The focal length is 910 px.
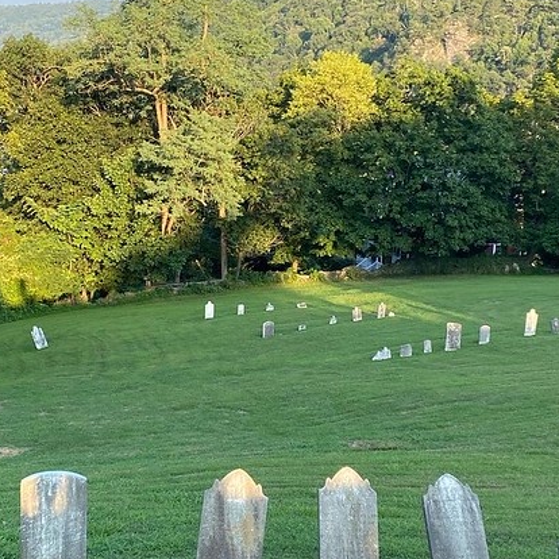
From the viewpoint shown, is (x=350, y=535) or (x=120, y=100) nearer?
(x=350, y=535)

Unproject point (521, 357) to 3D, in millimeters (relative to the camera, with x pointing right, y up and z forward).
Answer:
(6312, -2027, 23621)

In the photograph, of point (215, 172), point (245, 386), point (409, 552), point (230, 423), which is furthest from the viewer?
point (215, 172)

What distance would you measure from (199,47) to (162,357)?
24.3 metres

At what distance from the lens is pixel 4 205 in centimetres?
4711

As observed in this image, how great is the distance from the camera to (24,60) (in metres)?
49.0

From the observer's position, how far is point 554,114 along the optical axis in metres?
55.9

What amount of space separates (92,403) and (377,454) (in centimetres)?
1026

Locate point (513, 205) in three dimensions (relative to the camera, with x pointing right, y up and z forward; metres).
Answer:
(14.03, 4.37, 55.03)

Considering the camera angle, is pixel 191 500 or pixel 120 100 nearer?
pixel 191 500

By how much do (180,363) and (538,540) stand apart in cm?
1996

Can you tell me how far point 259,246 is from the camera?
52.3 meters

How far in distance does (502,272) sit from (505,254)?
3305 millimetres

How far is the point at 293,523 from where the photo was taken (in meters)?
9.39

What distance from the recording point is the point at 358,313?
109 feet

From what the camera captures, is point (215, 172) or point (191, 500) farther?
point (215, 172)

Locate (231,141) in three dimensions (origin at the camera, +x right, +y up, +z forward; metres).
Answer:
(-2.53, 7.27, 48.87)

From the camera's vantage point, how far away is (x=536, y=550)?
843cm

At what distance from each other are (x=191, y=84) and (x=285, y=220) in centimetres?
902

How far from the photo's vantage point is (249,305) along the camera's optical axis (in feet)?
135

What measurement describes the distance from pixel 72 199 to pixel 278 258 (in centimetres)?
1274

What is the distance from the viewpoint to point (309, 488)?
11.8 m

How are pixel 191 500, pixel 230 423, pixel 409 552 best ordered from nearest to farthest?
1. pixel 409 552
2. pixel 191 500
3. pixel 230 423
